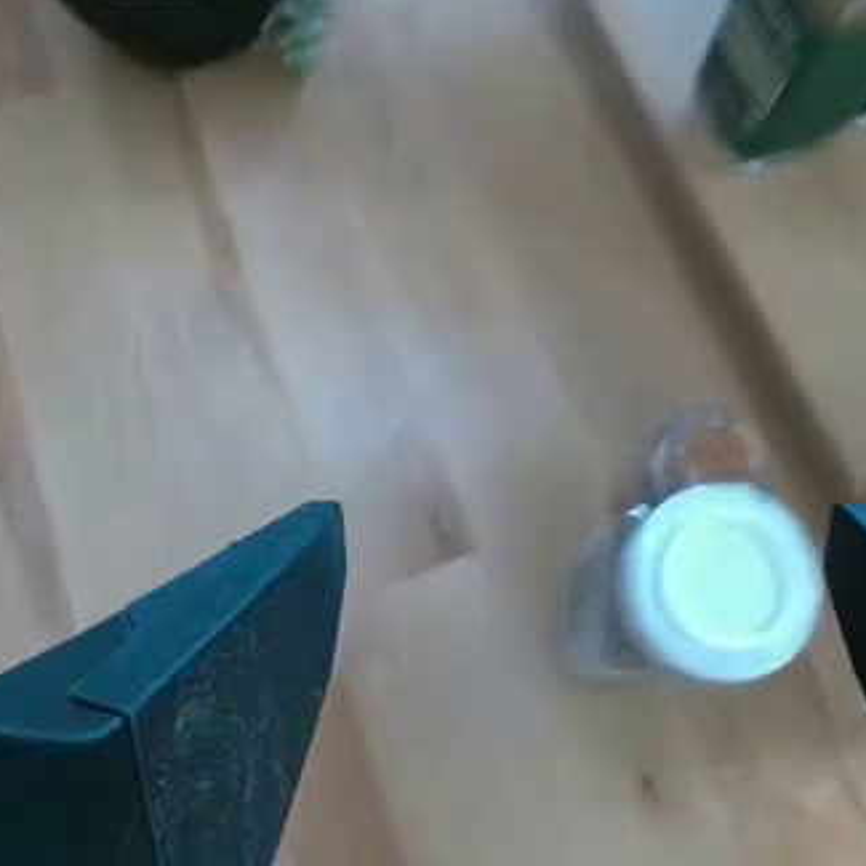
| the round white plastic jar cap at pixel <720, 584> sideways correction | 4 cm to the right |
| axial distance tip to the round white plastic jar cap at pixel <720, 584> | 7 cm |
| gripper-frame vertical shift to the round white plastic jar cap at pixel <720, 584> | 5 cm down |
